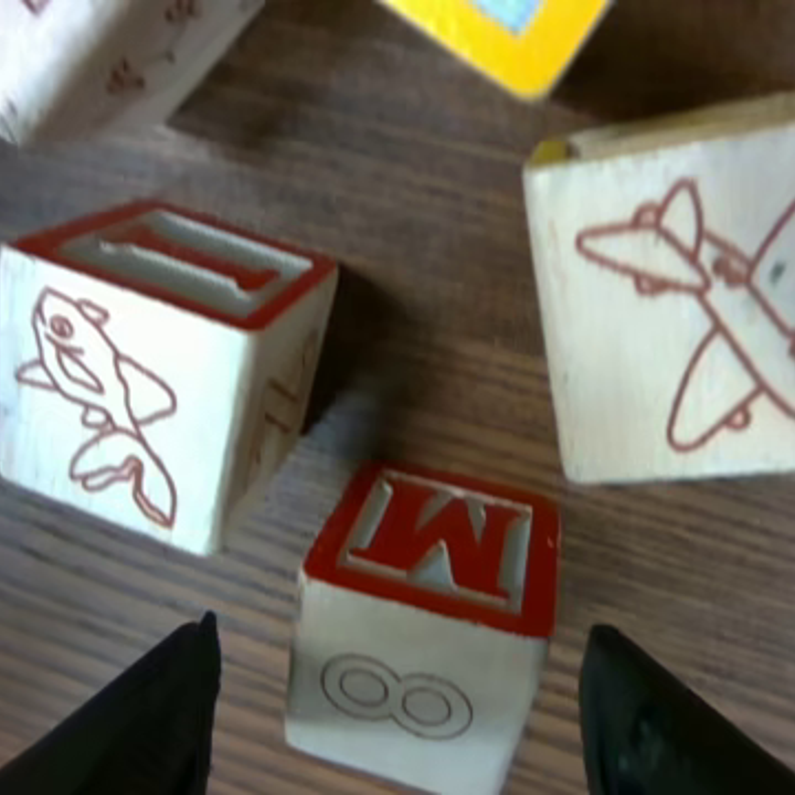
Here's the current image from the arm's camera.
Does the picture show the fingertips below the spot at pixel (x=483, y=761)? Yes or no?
no
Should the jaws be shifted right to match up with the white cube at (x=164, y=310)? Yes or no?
no
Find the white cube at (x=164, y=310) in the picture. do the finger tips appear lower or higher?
lower
